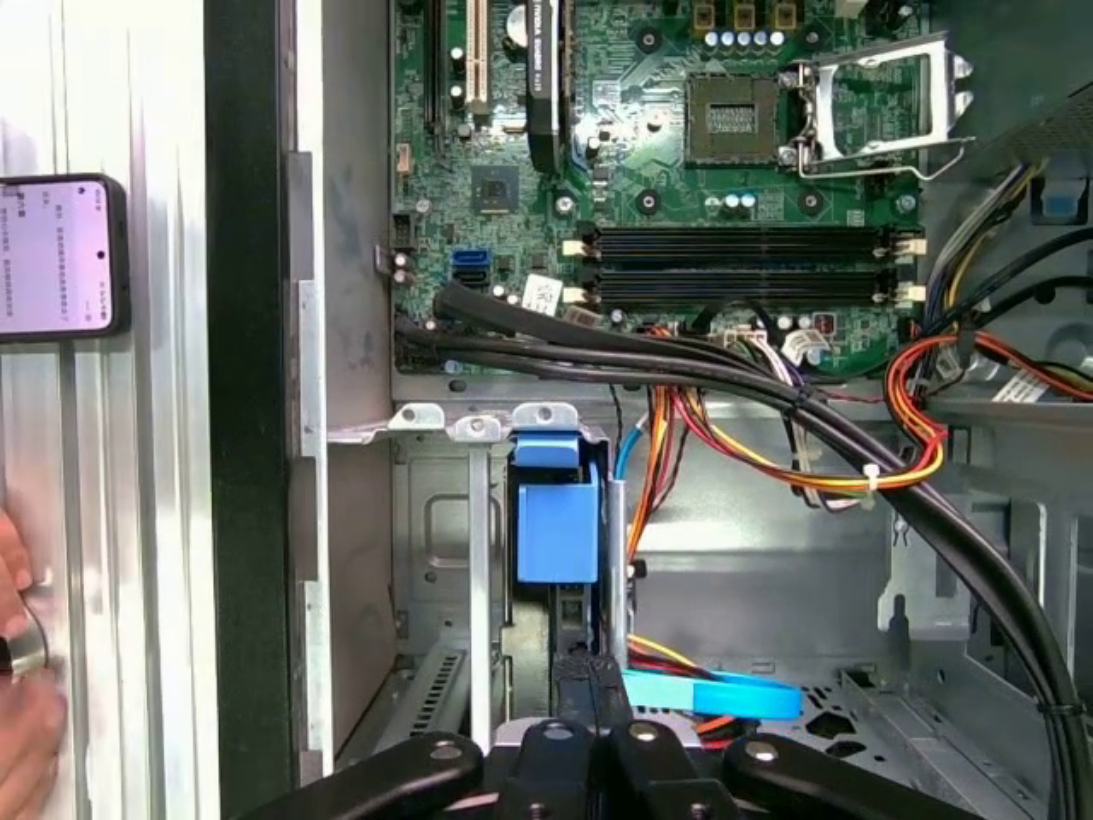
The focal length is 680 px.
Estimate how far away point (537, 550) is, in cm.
18.0
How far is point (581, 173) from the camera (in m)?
0.314
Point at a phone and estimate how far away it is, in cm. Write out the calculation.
Pixel: (60, 257)
Endpoints: (65, 175), (65, 339)
Apparent span = 339 - 175 = 164 px
Real span ≈ 8.0 cm
Distance = focal length · real span / apparent span = 680 · 8.0 / 164 = 33.2 cm
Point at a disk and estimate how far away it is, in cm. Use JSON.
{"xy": [559, 521], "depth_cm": 18.0}
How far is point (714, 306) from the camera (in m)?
0.295
